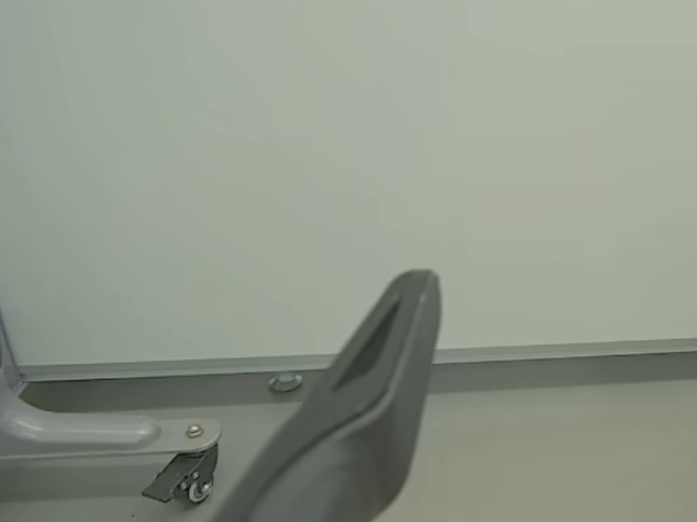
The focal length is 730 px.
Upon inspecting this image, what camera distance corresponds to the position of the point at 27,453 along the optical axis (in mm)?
757

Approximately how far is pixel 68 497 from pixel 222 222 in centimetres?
30.7

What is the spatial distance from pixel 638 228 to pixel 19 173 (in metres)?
0.61

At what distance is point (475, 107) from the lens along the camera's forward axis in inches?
28.18

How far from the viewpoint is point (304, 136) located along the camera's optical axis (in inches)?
29.16

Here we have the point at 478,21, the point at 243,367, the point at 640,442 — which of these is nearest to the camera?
the point at 478,21

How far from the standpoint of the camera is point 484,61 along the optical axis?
695 mm

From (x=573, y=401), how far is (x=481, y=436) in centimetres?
13.1

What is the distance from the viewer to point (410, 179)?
2.472 feet

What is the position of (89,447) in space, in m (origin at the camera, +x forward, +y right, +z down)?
(0.755, -0.230, 0.173)

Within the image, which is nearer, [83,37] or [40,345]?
[83,37]

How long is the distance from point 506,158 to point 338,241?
19.6 cm

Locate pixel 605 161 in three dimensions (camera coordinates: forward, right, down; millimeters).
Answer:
(731, 267, -106)

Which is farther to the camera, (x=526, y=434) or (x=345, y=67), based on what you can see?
(x=526, y=434)

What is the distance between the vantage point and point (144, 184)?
2.538ft

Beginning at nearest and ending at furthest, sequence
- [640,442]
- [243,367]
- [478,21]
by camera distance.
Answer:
[478,21] → [640,442] → [243,367]

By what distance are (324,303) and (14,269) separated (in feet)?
0.98

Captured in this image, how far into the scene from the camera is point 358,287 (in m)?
0.81

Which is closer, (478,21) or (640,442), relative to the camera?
(478,21)

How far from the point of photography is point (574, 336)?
82.9 centimetres

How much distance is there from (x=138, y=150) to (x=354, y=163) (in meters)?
0.20

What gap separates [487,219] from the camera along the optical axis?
0.77 meters

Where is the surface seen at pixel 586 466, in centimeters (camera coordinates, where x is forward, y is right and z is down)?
(75.3, 25.2, 22.6)
